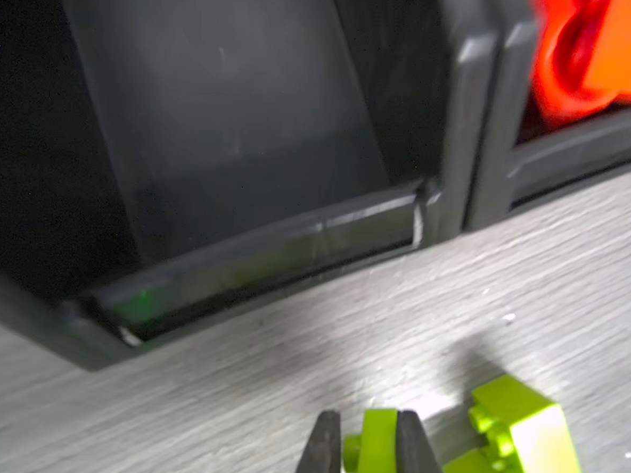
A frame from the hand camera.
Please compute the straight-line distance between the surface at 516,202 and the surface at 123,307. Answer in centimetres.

Around 12.3 centimetres, point to point.

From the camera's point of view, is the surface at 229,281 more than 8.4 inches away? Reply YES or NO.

NO.

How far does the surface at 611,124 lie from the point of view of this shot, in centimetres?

The camera is 10.4 centimetres from the surface at 611,124.

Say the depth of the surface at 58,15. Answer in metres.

That's 0.138 metres.

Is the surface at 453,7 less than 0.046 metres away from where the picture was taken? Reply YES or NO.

NO.

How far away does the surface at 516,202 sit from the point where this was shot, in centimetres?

Close to 11.4 centimetres.

